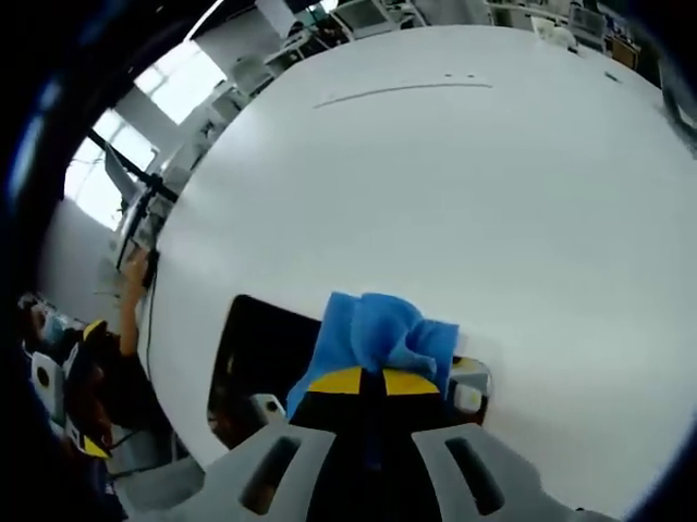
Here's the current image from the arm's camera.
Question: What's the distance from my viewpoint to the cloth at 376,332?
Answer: 4.2 inches

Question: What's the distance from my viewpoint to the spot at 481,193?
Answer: 6.0 inches

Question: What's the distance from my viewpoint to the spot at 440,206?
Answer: 6.4 inches

